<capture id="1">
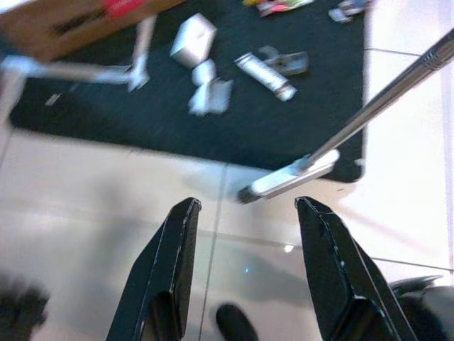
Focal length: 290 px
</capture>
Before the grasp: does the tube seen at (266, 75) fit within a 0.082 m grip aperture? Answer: yes
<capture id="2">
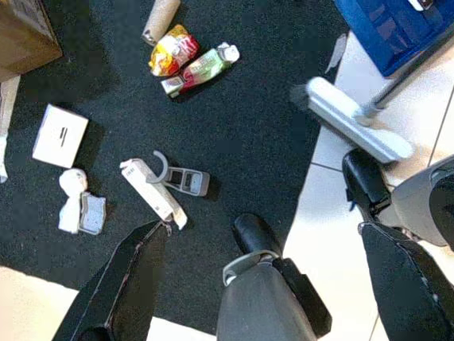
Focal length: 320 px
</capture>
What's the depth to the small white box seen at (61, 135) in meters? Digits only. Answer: 0.601
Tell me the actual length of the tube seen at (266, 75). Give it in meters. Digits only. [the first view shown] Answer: 0.181
